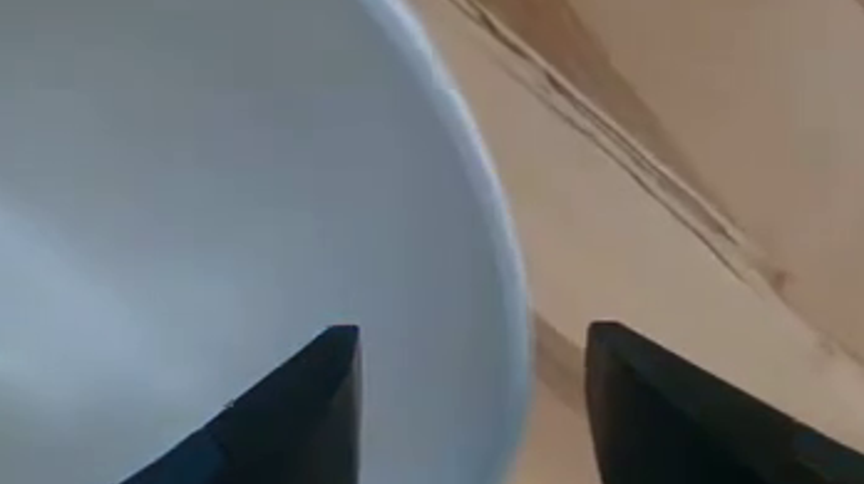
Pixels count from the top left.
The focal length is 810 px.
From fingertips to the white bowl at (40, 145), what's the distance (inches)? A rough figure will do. The fingertips are 4 in from the white bowl at (40, 145).
